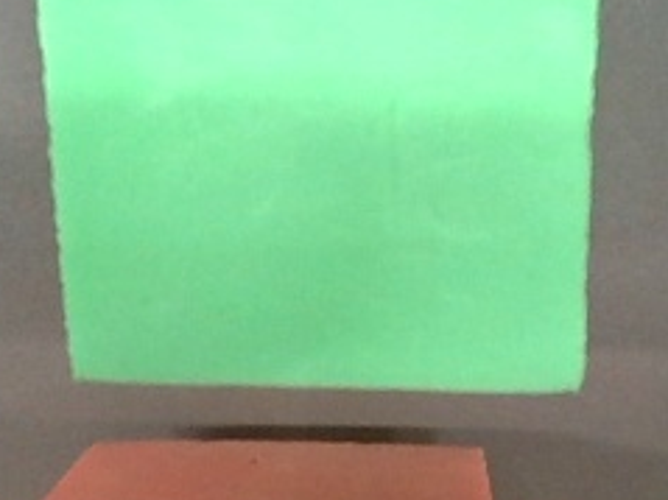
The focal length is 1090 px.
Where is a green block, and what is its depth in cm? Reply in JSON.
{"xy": [320, 23], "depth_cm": 11.4}
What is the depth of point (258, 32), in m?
0.114
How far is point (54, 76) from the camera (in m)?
0.116
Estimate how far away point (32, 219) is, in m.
0.178
